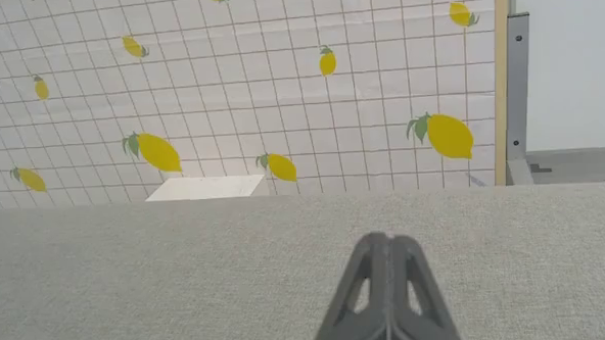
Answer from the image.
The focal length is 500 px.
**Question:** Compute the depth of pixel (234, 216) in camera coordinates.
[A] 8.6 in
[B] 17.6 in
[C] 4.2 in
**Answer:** B

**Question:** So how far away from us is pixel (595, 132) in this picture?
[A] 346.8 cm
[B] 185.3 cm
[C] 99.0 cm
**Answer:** C

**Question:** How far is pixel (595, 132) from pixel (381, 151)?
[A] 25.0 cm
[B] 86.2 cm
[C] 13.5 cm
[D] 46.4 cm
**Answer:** D

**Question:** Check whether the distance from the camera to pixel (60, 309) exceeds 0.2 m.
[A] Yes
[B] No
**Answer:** A

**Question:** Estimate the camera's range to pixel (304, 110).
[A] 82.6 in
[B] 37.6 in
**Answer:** B

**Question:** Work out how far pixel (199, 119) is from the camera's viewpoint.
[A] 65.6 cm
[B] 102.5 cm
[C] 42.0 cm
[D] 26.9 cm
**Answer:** B

